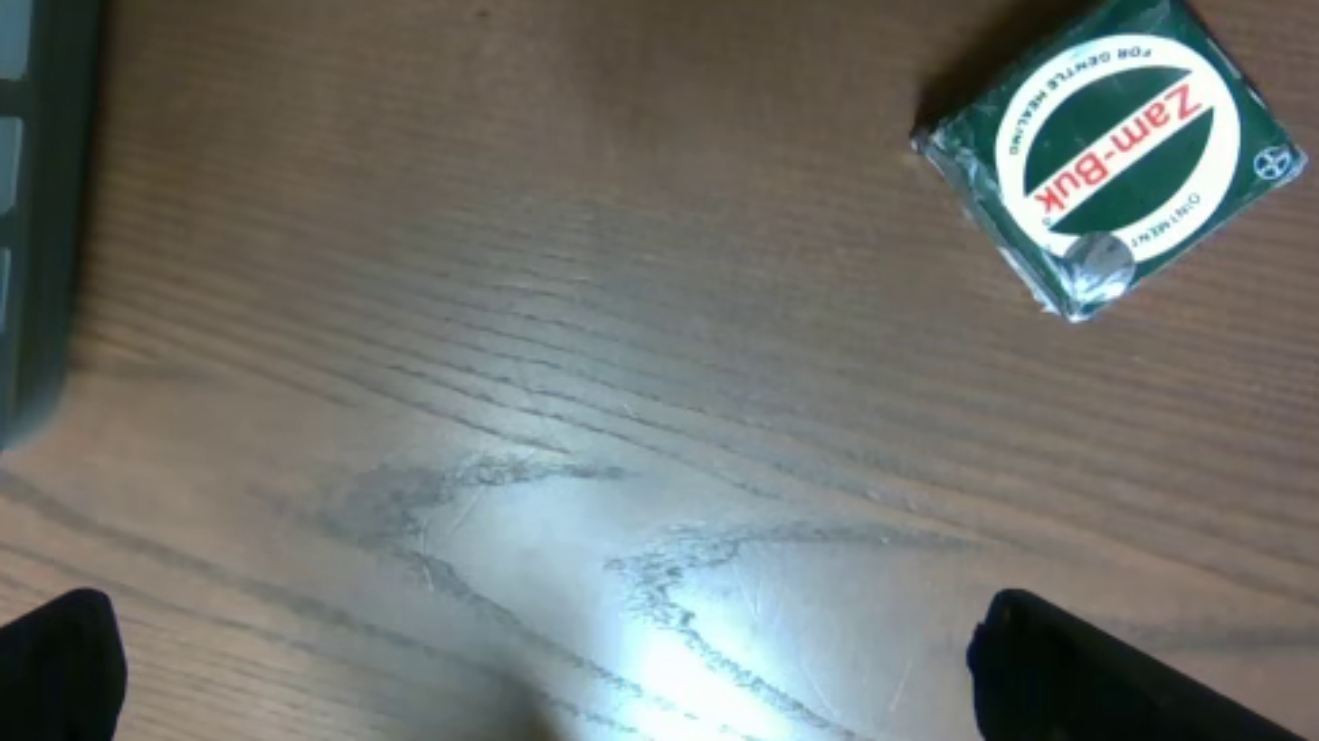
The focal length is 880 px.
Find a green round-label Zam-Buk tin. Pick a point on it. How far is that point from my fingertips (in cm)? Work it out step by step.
Where the fingertips would meet: pixel (530, 645), depth ≈ 9.5 cm
Green round-label Zam-Buk tin: pixel (1119, 145), depth ≈ 21.4 cm
Ahead = object depth − fingertip depth = 21.4 − 9.5 = 11.9 cm
Right of the fingertips ≈ 14.3 cm
Down from the fingertips ≈ -8.0 cm
Total distance = √(ahead² + right² + down²) = √(11.9² + 14.3² + (-8.0)²) = 20.3 cm
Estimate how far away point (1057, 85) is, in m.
0.214
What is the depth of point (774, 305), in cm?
25.9
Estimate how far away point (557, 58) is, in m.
0.258
